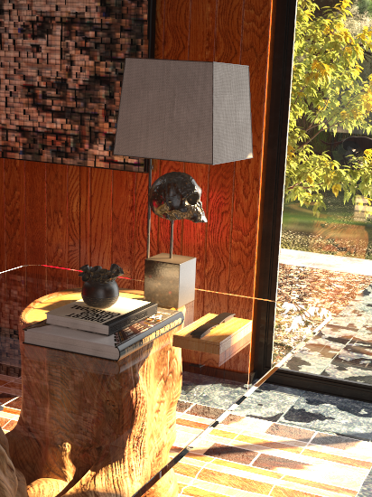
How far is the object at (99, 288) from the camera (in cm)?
217.3
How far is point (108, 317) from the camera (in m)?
2.163
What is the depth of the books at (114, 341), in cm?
217.7
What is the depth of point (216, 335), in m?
2.163
